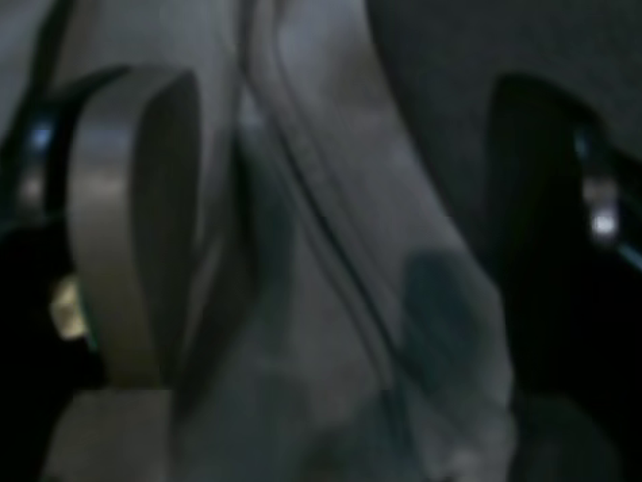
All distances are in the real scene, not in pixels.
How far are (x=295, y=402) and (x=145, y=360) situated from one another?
83 millimetres

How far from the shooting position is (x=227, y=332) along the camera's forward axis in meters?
0.17

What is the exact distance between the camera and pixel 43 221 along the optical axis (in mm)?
79

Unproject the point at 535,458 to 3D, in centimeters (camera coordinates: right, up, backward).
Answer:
(4.9, -4.9, -17.2)

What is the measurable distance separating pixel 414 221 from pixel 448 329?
0.081 ft

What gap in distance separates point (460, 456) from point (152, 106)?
0.11m

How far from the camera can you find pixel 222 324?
0.544 feet

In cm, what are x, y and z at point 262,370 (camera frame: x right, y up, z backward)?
(-1.3, -2.8, -16.7)

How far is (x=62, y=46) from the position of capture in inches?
6.33

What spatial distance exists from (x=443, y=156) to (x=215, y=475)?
8.7 centimetres

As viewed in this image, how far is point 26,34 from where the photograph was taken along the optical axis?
0.522 feet

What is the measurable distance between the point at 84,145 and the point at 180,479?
0.358ft

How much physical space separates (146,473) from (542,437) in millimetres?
89

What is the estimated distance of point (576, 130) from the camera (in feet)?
0.27

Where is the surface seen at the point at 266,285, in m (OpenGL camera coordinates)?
(-0.012, -0.009, -0.164)

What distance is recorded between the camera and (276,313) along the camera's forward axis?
0.17 metres

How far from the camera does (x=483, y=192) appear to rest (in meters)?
0.16

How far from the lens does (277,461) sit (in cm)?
17.0
